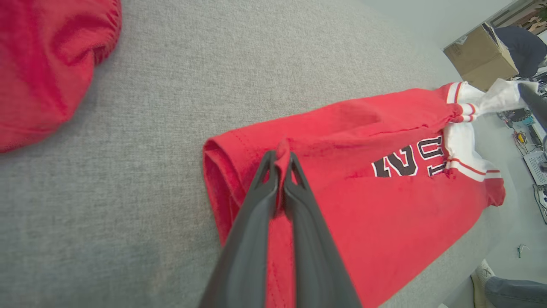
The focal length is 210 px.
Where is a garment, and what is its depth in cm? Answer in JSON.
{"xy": [405, 185], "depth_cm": 19.9}
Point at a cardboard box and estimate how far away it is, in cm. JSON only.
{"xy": [481, 59], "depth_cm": 87.3}
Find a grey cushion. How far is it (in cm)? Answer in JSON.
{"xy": [221, 65], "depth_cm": 14.6}
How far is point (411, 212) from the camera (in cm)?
19.4
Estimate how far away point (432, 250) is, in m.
0.196
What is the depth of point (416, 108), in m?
0.234
